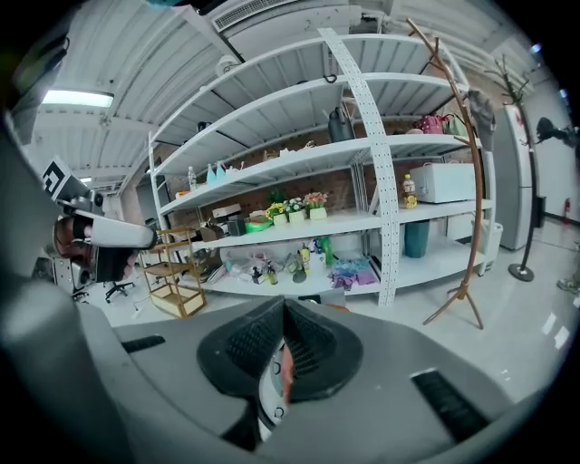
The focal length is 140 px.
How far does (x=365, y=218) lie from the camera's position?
2.323 ft

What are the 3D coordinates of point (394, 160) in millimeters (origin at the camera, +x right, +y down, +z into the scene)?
(1039, -694, 1039)

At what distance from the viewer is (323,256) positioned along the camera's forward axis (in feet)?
3.534

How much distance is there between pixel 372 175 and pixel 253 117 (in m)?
1.149

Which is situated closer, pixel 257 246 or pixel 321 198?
pixel 321 198

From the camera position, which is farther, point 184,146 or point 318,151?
point 184,146

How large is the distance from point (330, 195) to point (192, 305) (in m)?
1.694

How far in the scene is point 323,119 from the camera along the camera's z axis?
3.174 feet

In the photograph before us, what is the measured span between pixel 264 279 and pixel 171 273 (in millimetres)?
759

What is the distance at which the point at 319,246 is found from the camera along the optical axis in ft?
3.470

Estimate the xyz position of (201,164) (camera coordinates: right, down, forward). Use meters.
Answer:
(-0.969, -0.785, 1.342)

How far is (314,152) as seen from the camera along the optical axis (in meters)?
0.658

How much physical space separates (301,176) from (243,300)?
129.7 cm

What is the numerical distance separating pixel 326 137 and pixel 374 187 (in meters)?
0.672

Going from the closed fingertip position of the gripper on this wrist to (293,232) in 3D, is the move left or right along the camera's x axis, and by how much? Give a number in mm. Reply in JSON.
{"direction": "right", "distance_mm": 47}

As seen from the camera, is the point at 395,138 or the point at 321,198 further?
the point at 321,198

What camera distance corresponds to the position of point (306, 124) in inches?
41.05

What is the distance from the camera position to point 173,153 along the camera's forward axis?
0.927 m

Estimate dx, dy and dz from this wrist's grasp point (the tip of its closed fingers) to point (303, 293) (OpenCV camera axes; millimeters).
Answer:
(121, 358, 788)

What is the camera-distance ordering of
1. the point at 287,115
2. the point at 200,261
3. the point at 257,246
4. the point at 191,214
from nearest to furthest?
the point at 287,115 → the point at 200,261 → the point at 257,246 → the point at 191,214

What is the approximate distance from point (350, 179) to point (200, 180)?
185.9 centimetres

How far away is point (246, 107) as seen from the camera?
66.8 cm

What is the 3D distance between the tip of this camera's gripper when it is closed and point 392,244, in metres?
0.829

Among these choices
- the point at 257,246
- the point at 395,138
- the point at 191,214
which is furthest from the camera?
the point at 191,214

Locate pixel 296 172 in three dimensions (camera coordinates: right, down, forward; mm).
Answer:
(93, -547, 1189)

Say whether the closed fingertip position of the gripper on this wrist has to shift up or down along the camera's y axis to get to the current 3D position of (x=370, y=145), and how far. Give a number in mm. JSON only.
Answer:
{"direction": "up", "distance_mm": 502}

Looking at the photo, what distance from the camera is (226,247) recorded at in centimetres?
181.2
